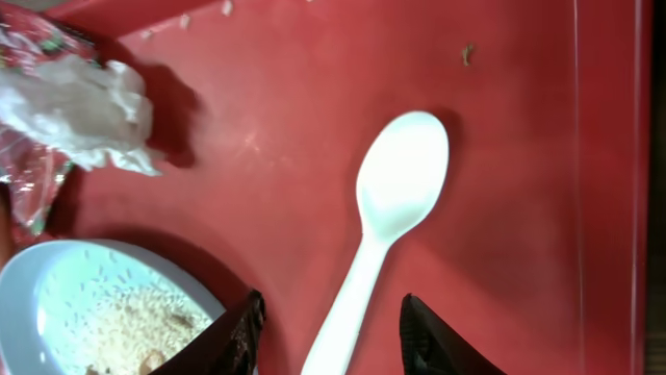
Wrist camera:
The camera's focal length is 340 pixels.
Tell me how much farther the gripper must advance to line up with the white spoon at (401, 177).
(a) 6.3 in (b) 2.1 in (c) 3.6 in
(b)
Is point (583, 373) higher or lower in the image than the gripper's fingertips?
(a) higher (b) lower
(b)
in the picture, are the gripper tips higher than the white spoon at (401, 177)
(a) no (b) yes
(a)
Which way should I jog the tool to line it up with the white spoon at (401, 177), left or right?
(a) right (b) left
(a)
